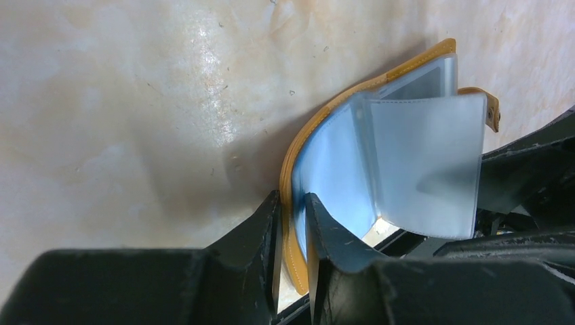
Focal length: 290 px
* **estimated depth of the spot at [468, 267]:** 3.2cm
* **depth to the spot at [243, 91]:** 12.5cm
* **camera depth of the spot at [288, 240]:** 14.7cm
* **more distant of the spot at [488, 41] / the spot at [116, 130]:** the spot at [488, 41]
